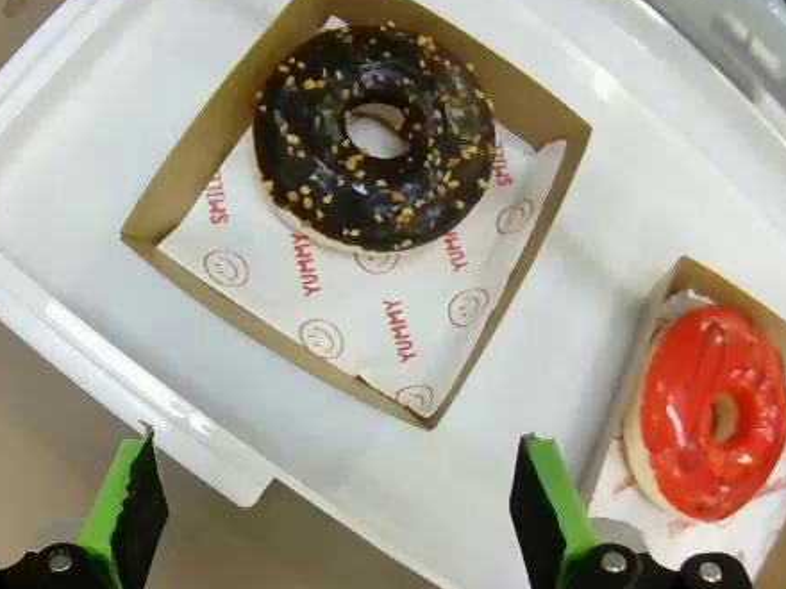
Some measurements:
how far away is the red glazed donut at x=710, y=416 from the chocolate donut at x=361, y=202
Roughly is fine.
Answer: Around 168 mm.
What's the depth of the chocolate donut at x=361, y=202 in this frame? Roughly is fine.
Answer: Around 223 mm.
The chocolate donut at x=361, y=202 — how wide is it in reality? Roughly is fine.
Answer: Around 88 mm.
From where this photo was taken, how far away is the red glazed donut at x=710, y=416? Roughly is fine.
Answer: Around 229 mm.
